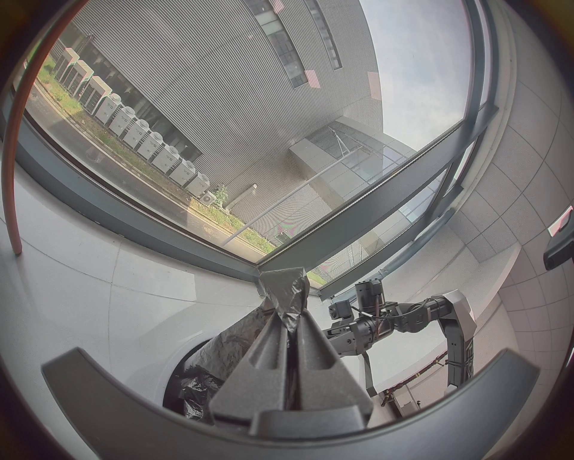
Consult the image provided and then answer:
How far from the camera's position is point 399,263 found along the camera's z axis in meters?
2.33

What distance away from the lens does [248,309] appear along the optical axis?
2.076 ft
